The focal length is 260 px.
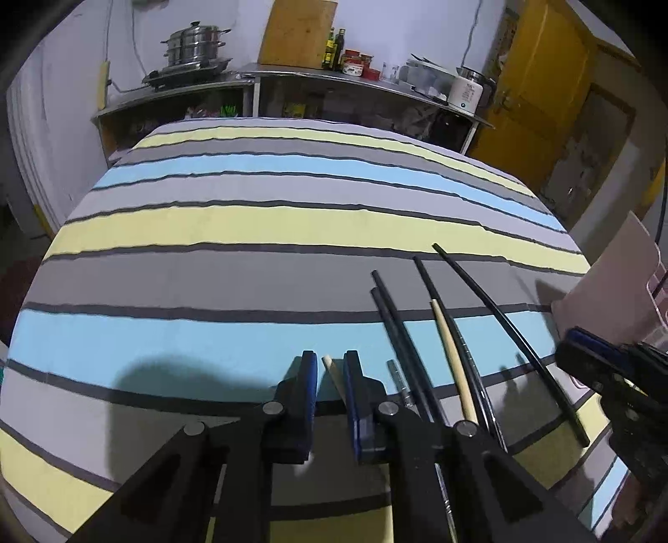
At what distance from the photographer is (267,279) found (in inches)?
6.02

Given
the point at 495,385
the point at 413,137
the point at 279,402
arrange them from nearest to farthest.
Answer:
the point at 279,402
the point at 495,385
the point at 413,137

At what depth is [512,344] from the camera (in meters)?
0.154

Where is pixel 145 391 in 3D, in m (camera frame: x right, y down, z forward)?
(-0.095, 0.051, 0.099)

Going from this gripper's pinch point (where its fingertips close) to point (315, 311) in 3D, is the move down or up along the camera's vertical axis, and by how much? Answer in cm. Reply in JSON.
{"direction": "up", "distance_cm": 2.3}

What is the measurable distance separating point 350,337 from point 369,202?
13.4 centimetres

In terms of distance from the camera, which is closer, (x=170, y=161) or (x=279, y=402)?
(x=279, y=402)

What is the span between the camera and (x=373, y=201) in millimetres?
222

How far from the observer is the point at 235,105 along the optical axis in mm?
772

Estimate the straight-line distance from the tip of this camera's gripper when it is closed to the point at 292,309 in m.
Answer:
0.035

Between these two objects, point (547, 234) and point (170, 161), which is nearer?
point (170, 161)

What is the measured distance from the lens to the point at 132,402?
9.3cm

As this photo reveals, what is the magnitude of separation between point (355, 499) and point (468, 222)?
260 millimetres

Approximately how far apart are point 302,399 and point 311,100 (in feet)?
4.562

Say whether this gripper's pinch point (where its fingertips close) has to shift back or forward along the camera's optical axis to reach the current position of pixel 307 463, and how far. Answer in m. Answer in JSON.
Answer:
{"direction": "back", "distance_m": 0.032}

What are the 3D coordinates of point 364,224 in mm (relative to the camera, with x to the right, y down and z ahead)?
(27, -54, 199)

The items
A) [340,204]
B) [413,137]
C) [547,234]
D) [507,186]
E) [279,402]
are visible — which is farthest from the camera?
[413,137]

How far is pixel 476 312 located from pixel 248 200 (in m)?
0.198

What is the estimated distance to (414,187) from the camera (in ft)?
0.840

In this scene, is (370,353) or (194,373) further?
(370,353)

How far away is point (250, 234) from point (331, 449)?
145 millimetres

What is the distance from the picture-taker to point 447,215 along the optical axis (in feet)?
0.767

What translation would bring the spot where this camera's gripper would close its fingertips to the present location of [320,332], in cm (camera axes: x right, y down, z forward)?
(-0.5, -1.2, 0.8)

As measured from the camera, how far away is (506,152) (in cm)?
110.6

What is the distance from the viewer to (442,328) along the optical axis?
0.153 metres

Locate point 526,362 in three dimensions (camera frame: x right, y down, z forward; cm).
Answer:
(14.8, 5.3, 14.7)

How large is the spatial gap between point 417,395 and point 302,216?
0.150m
